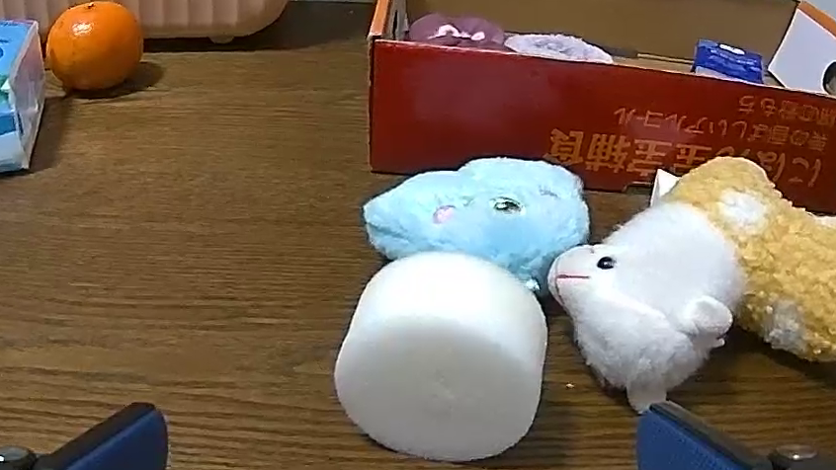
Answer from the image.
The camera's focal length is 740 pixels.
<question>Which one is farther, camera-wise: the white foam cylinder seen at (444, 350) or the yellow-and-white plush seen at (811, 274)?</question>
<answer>The yellow-and-white plush</answer>
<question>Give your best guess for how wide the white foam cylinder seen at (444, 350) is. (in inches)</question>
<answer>Roughly 2.2 inches</answer>
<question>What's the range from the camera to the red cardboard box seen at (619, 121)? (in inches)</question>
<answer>Roughly 13.5 inches</answer>
